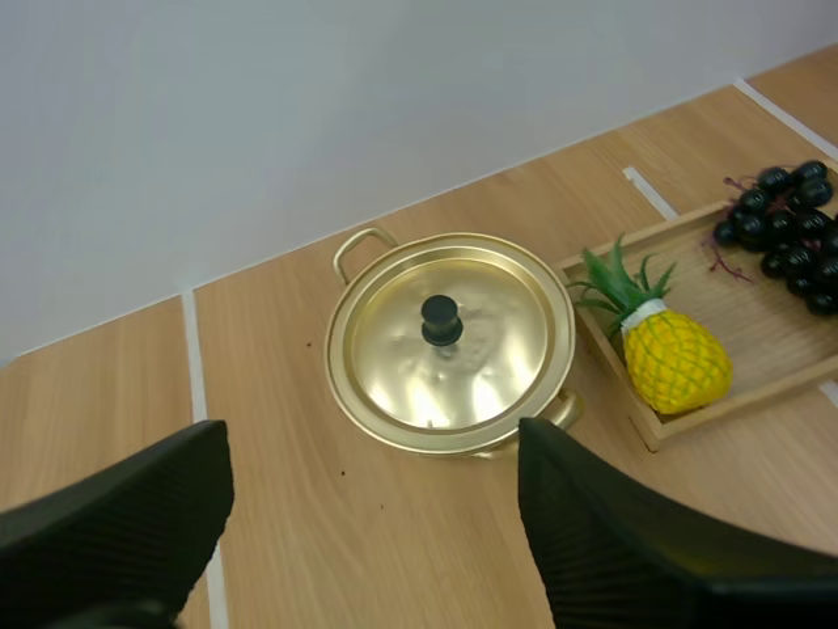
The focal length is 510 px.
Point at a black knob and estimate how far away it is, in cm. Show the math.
Location: (443, 326)
Endpoints: (442, 295), (442, 345)
Size in the image = 345 − 295 = 50 px
True size ≈ 3.3 cm
Depth = focal length × true size ÷ size in the image = 510 × 3.3 ÷ 50 = 33.7 cm
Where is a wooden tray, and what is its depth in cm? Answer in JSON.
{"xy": [781, 347], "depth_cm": 36.5}
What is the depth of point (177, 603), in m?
0.095
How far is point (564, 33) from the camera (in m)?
0.427
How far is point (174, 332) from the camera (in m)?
0.485
